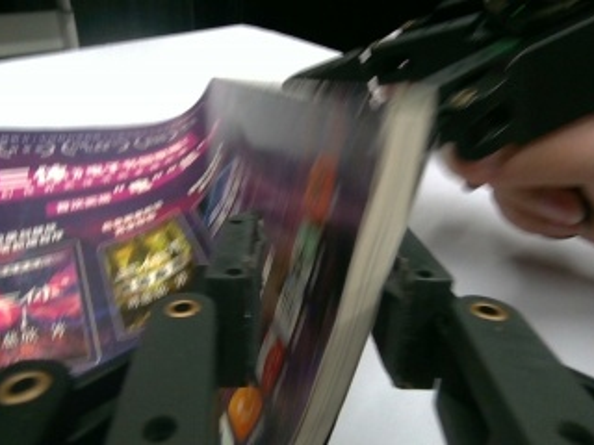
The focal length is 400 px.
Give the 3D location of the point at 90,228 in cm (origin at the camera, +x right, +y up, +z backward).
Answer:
(-9.8, -0.3, -18.5)

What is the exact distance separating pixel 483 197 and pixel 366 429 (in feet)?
0.632

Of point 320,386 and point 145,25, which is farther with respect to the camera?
point 145,25

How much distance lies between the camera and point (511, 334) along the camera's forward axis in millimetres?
66

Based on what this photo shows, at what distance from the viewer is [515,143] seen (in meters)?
0.134

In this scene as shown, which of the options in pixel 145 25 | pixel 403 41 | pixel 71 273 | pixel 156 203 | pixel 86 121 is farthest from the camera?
pixel 145 25

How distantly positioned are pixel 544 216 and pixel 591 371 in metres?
0.066

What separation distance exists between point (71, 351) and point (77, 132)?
17.1cm

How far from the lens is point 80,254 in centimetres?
17.1

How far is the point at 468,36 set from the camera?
0.562ft

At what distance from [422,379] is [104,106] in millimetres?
314

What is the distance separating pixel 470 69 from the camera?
0.425 feet

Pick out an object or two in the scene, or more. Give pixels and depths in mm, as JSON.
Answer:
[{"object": "magazine", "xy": [156, 232], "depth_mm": 191}]

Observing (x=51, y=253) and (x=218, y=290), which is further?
(x=51, y=253)

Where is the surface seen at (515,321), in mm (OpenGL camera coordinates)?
(37, -17, -70)

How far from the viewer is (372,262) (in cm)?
7.5

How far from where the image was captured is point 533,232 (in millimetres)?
183

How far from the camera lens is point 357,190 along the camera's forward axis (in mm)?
75
